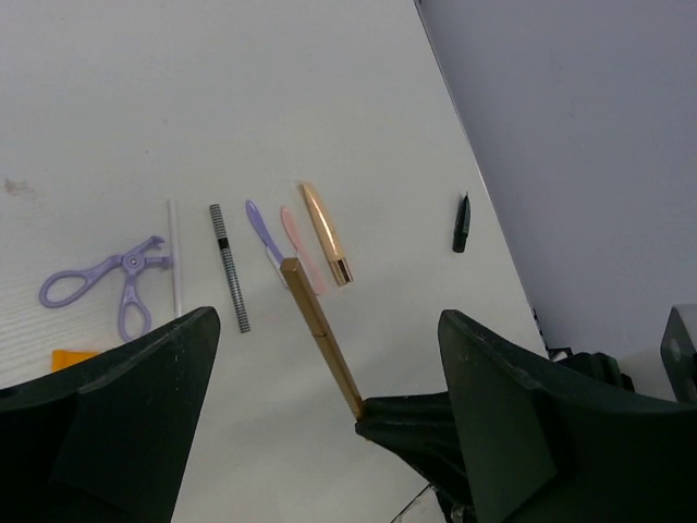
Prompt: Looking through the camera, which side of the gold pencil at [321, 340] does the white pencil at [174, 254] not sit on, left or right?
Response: right

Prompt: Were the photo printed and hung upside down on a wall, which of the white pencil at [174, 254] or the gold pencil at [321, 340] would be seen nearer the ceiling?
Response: the gold pencil

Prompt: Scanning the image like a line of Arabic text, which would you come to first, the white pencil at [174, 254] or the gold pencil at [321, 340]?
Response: the gold pencil

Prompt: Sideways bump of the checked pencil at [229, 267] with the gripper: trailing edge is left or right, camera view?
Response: right

